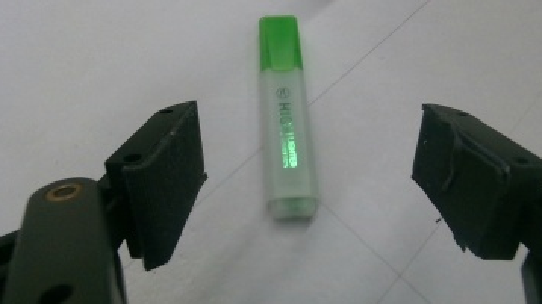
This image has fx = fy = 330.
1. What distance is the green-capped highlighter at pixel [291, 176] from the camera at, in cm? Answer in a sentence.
The estimated depth of the green-capped highlighter at pixel [291, 176] from the camera is 15.8 cm.
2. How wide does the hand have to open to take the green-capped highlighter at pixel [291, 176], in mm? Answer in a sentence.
The width of the green-capped highlighter at pixel [291, 176] is 21 mm.
